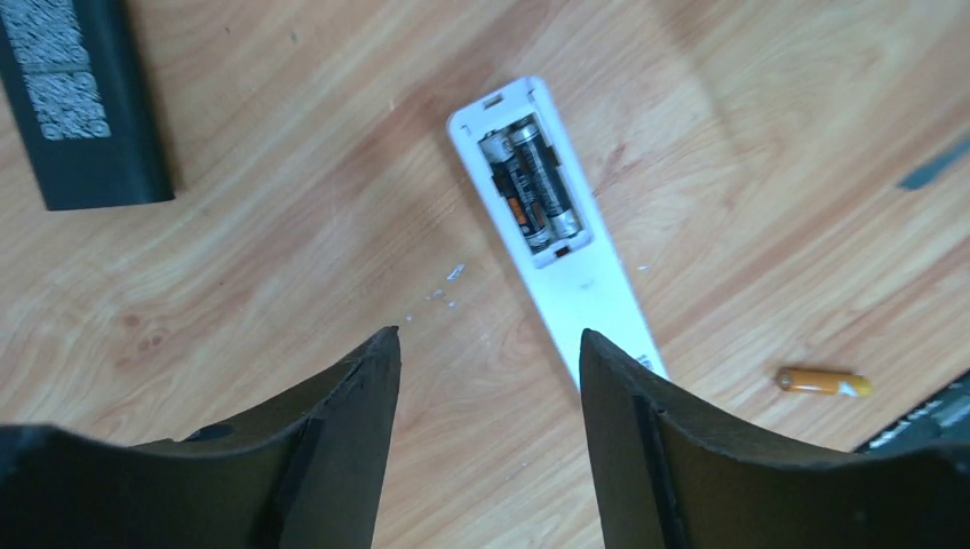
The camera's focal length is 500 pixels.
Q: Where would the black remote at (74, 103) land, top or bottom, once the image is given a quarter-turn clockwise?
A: top
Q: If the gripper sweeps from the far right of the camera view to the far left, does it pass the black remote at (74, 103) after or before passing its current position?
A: after
